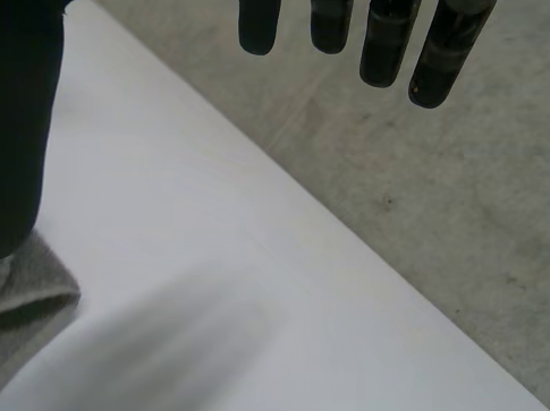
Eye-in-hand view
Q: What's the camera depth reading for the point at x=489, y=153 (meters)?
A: ~0.635 m.
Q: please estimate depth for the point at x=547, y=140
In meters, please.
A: ~0.605 m.
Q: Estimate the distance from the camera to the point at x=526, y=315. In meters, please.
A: ~0.657 m.
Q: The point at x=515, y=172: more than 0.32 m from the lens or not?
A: Yep.
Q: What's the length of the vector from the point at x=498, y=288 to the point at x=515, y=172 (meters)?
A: ~0.168 m.
